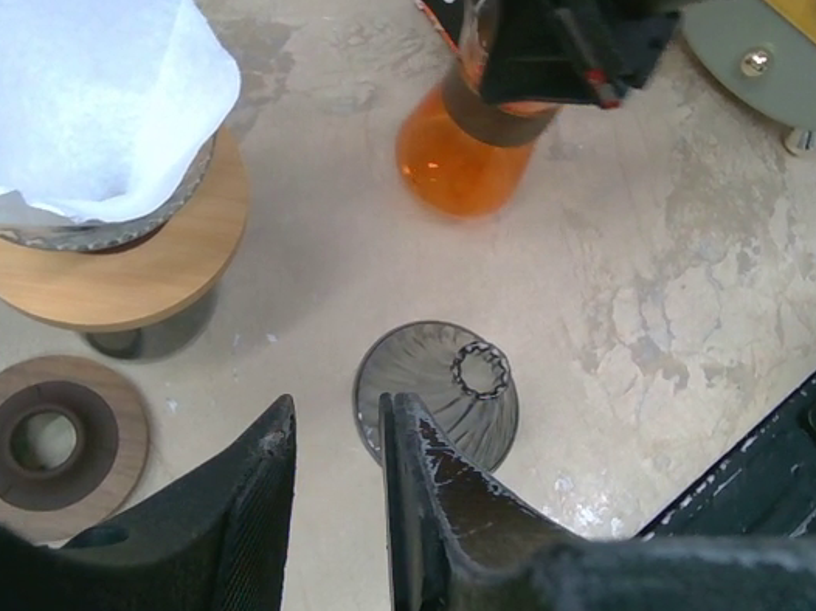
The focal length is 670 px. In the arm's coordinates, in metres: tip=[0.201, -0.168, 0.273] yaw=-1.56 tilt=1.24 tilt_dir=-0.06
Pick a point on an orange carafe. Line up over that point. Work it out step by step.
Orange carafe: pixel (466, 141)
Going straight down, the gripper lands at: (278, 513)
Offset right in the picture ~ 0.091 m
Offset up in the picture ~ 0.205 m
Picture right, in the arm's axes = (cos(yaw), sin(yaw)) = (cos(-1.56), sin(-1.56)) = (0.011, -1.000)
Picture up, in the arm's axes = (-sin(yaw), cos(yaw)) = (1.000, 0.011)
Move = offset right * picture right + offset up * picture up = 0.091 * (0.011, -1.000) + 0.205 * (1.000, 0.011) = (0.206, -0.089) m
Goal = tip + move = (0.201, -0.168) + (0.206, -0.089) = (0.407, -0.257) m
Length of the move = sqrt(0.206**2 + (-0.089)**2) = 0.224 m
Lined up before the move (within 0.02 m)? 0.224 >= 0.02, so no
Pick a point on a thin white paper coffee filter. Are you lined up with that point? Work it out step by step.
Thin white paper coffee filter: pixel (55, 82)
Going straight down, the gripper lands at: (278, 513)
Offset right in the picture ~ -0.102 m
Offset up in the picture ~ 0.128 m
Picture right, in the arm's axes = (cos(yaw), sin(yaw)) = (cos(-1.56), sin(-1.56)) = (0.011, -1.000)
Picture up, in the arm's axes = (-sin(yaw), cos(yaw)) = (1.000, 0.011)
Move = offset right * picture right + offset up * picture up = -0.102 * (0.011, -1.000) + 0.128 * (1.000, 0.011) = (0.127, 0.103) m
Goal = tip + move = (0.201, -0.168) + (0.127, 0.103) = (0.328, -0.065) m
Length of the move = sqrt(0.127**2 + 0.103**2) = 0.164 m
Lined up (within 0.02 m)? 0.164 >= 0.02, so no
